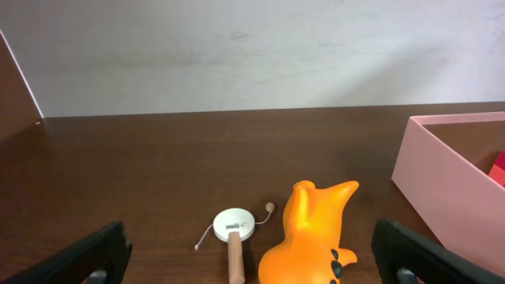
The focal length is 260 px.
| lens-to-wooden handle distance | 25.7 centimetres |
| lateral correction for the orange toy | 4.5 centimetres to the right |
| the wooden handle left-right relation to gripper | left |
